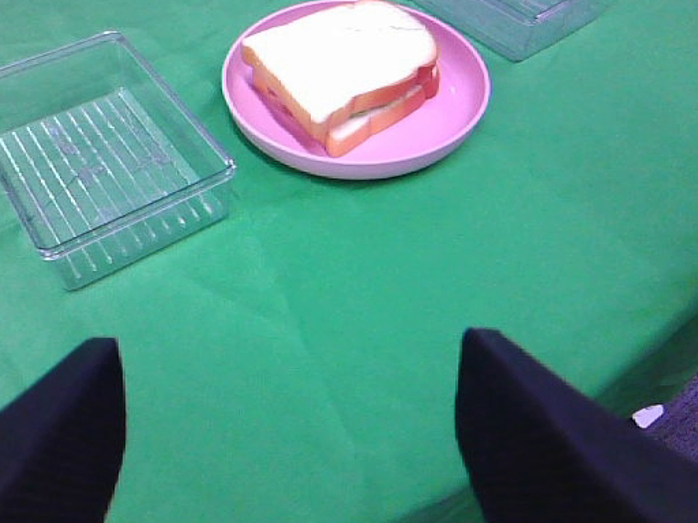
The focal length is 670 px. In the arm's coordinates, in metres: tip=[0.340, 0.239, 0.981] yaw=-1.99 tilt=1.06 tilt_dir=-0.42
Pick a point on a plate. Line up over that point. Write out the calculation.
Plate: at (417, 140)
Going straight down, the gripper lands: below the image
Gap right in the image ≈ 0.109 m
Gap up in the image ≈ 0.317 m
Image right, in the arm's axes = (cos(yaw), sin(yaw)) = (cos(-1.99), sin(-1.99)) = (-0.407, -0.913)
Image up, in the arm's axes = (-sin(yaw), cos(yaw)) = (0.913, -0.407)
Move = gap right * image right + gap up * image up = 0.109 * (-0.407, -0.913) + 0.317 * (0.913, -0.407) = (0.245, -0.229) m
Target = tip + move = (0.340, 0.239) + (0.245, -0.229) = (0.585, 0.010) m
Length of the move = sqrt(0.245^2 + (-0.229)^2) = 0.335 m
Lined up before moving (within 0.02 m)? 0.335 >= 0.02, so no
